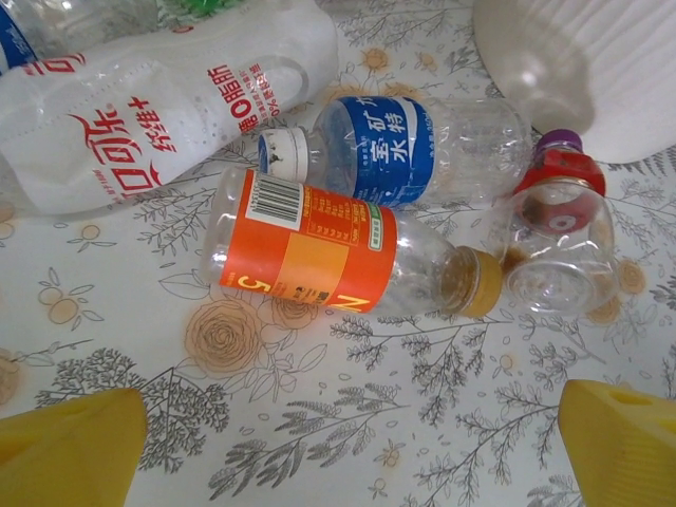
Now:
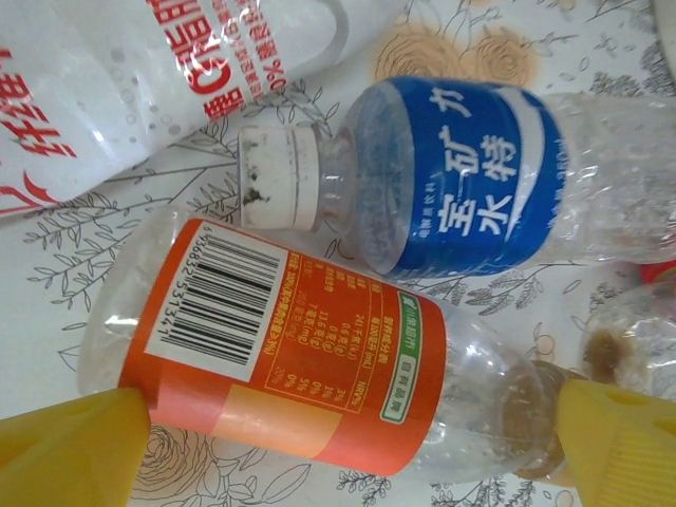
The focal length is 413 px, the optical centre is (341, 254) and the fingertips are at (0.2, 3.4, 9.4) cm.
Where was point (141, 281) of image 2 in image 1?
[232, 198]
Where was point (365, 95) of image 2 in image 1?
[324, 109]
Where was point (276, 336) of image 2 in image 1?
[307, 208]
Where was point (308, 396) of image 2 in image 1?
[329, 237]
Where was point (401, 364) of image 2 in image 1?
[373, 222]
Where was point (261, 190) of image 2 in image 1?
[278, 155]
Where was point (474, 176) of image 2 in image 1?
[384, 131]
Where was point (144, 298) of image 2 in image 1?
[237, 202]
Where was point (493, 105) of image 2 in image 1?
[388, 101]
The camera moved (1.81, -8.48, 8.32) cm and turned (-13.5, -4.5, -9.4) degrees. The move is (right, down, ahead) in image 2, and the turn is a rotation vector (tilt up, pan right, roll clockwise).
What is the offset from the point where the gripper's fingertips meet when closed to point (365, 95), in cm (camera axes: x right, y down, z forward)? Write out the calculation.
In image 1: (324, 109)
Lens distortion: small
Corrected for the turn = (324, 109) rotated by (13.5, 4.5, 9.4) degrees = (392, -11)
Disparity in y = -11 - 95 = -106 px
Pixels from centre = -11 - 254 = -265 px
Depth = (focal length * move down - pixels from centre * move ahead) / disparity = (413 * (-8.48) - (-265) * 8.32) / (-106) = (-3502.24 - (-2204.8)) / (-106) = -1297.44 / (-106) = 12.2 cm
Right of the camera = (x - centre x) * depth / focal length = (365 - 341) * 12.2 / 413 = 0.7 cm
Down from the camera = (y - centre y) * depth / focal length = (95 - 254) * 12.2 / 413 = -4.7 cm
Offset = (right, down, depth) - fingertips = (0.7, -4.7, 12.2) - (0.2, 3.4, 9.4) = (0.5, -8.1, 2.8) cm
Is that point where the fingertips would close? no
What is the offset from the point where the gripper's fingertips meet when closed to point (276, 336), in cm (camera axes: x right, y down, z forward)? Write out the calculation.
In image 1: (307, 208)
Lens distortion: small
Corrected for the turn = (307, 208) rotated by (13.5, 4.5, 9.4) degrees = (355, 103)
Disparity in y = 103 - 336 = -233 px
Pixels from centre = 103 - 254 = -151 px
Depth = (focal length * move down - pixels from centre * move ahead) / disparity = (413 * (-8.48) - (-151) * 8.32) / (-233) = (-3502.24 - (-1256.32)) / (-233) = -2245.92 / (-233) = 9.6 cm
Right of the camera = (x - centre x) * depth / focal length = (276 - 341) * 9.6 / 413 = -1.5 cm
Down from the camera = (y - centre y) * depth / focal length = (336 - 254) * 9.6 / 413 = 1.9 cm
Offset = (right, down, depth) - fingertips = (-1.5, 1.9, 9.6) - (0.2, 3.4, 9.4) = (-1.7, -1.5, 0.2) cm
Is that point where the fingertips would close? maybe
